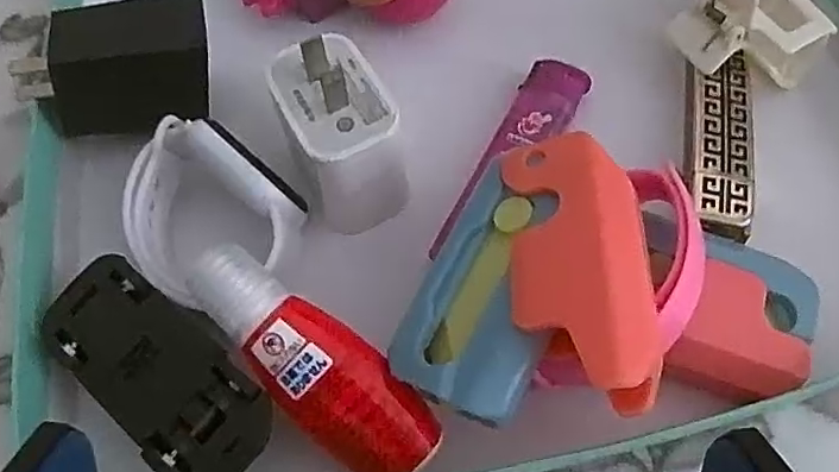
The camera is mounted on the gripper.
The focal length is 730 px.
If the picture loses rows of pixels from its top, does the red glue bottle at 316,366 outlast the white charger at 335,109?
Yes

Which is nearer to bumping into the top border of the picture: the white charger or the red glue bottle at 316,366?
The white charger

